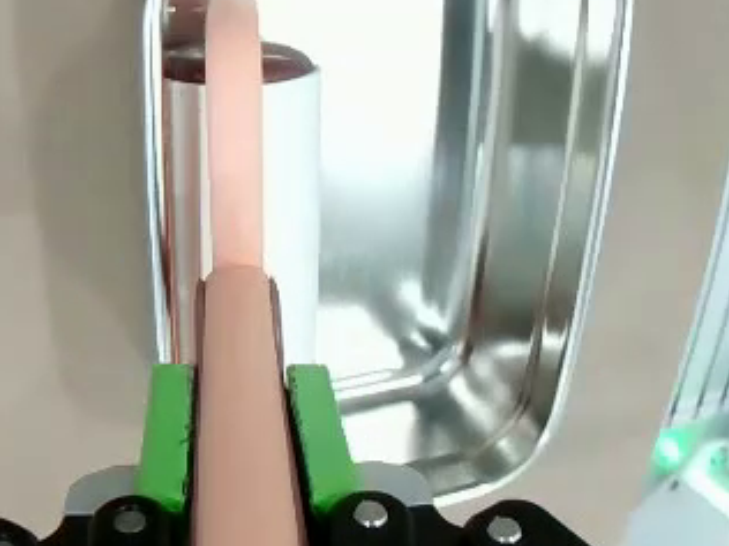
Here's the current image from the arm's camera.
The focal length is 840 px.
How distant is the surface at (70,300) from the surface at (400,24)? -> approximately 13.2 cm
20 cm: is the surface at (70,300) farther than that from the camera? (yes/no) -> yes
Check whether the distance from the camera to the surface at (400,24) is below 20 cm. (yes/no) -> no
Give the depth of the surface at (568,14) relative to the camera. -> approximately 22.5 cm
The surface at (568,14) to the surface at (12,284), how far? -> approximately 18.1 cm
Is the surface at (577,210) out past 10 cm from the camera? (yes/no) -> yes
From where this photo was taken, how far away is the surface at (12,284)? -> approximately 23.7 cm
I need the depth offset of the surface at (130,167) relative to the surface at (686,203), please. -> approximately -9.5 cm
